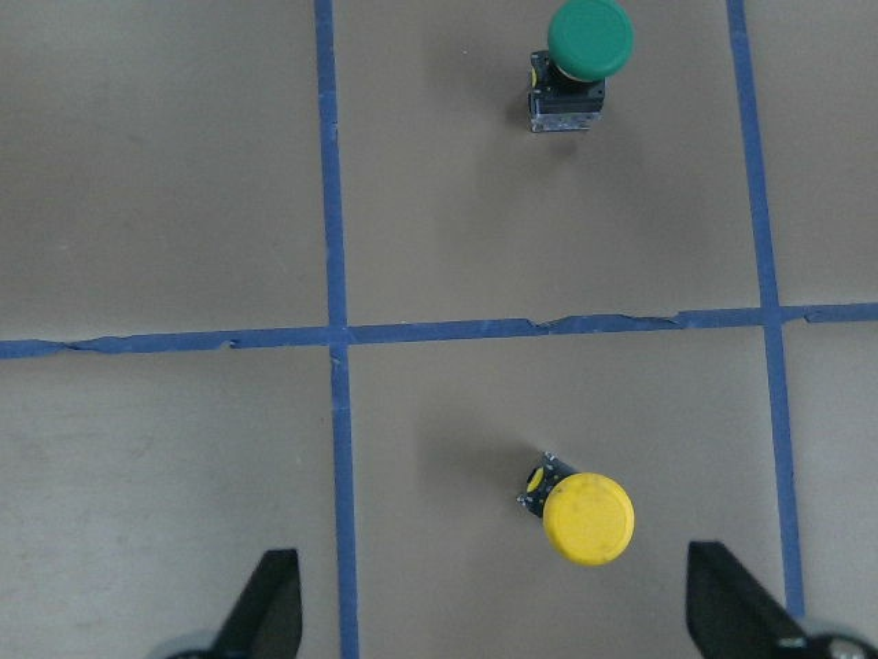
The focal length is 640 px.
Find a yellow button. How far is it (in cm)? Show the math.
Location: (590, 511)
Edges: (543, 519), (634, 519)
Apparent size = 634 − 543 = 91 px
Physical size ≈ 3.6 cm
Depth = focal length × physical size ÷ apparent size = 640 × 3.6 ÷ 91 = 25.3 cm
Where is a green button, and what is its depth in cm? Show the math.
Location: (590, 30)
Edges: (549, 40), (633, 40)
Apparent size = 633 − 549 = 84 px
Physical size ≈ 3.7 cm
Depth = focal length × physical size ÷ apparent size = 640 × 3.7 ÷ 84 = 28.2 cm
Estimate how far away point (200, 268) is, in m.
0.350
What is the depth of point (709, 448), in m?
0.345
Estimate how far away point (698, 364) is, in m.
0.348
